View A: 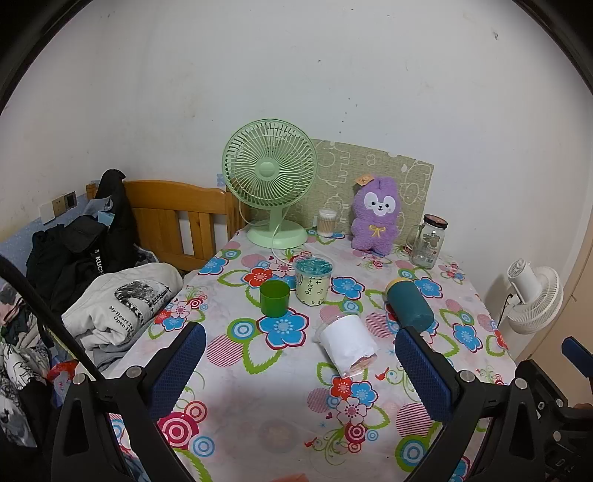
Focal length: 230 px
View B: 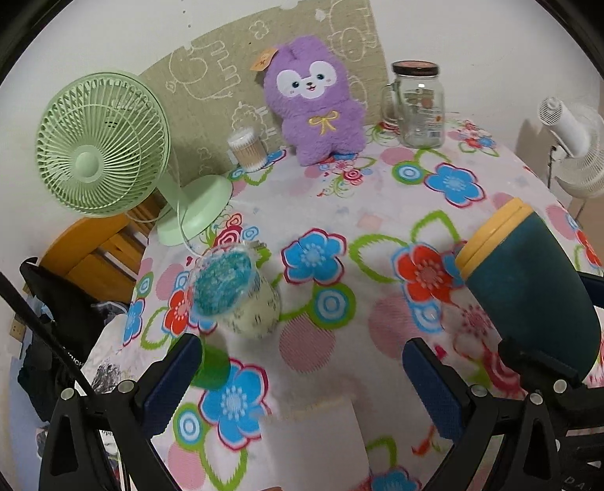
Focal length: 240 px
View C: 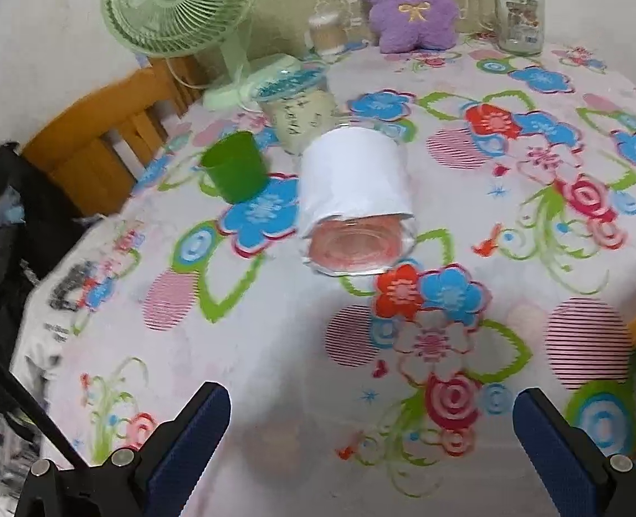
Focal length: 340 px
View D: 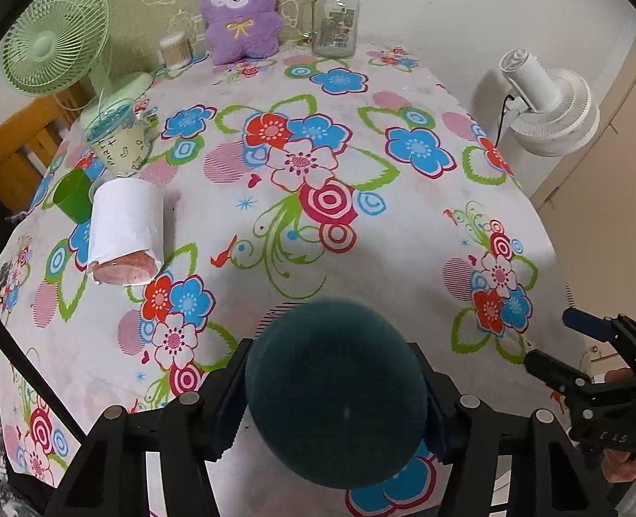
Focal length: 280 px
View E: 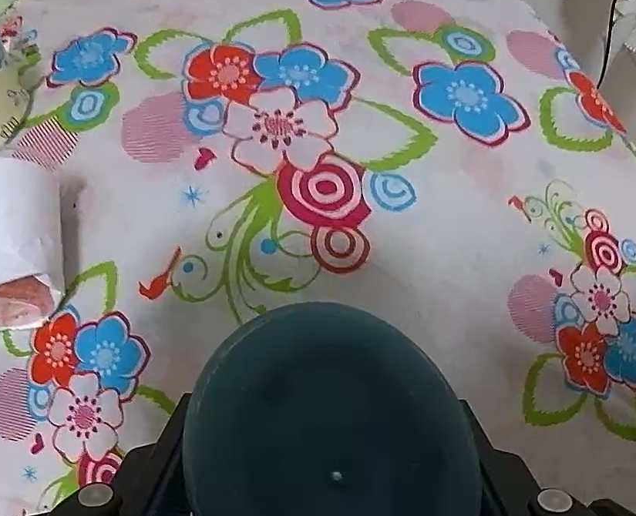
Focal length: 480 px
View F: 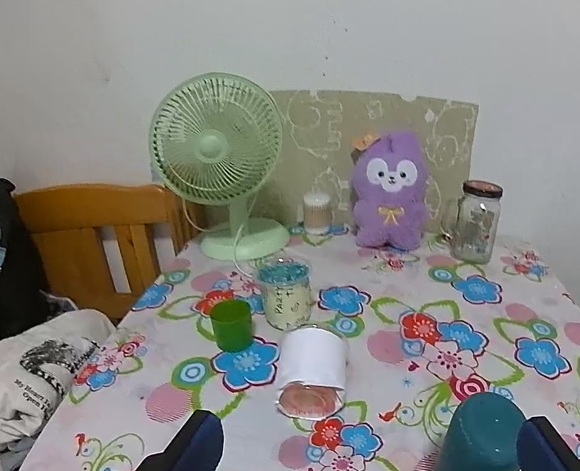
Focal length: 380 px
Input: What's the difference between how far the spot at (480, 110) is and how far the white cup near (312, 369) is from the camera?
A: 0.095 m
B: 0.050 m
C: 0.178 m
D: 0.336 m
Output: D: 0.336 m
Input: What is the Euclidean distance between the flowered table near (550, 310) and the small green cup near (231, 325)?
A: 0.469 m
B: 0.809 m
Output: A: 0.469 m
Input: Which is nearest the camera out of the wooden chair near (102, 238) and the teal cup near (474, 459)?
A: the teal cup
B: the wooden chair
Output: A: the teal cup
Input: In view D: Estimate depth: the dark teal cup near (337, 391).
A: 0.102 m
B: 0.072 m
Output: B: 0.072 m
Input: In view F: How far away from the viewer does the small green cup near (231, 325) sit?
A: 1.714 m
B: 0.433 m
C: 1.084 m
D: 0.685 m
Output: B: 0.433 m
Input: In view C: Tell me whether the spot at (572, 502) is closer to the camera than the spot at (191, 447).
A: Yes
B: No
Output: A: Yes
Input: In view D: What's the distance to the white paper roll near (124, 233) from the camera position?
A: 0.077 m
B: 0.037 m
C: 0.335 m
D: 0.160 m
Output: D: 0.160 m
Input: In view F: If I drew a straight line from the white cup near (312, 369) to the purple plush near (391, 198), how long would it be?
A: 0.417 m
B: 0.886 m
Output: A: 0.417 m
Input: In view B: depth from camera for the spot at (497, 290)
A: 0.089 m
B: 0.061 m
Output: A: 0.089 m
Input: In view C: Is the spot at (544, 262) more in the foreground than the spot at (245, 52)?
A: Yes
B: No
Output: A: Yes
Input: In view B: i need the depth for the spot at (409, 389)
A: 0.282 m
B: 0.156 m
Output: B: 0.156 m
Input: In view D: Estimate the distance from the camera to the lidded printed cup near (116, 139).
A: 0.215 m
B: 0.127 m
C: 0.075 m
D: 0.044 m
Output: A: 0.215 m
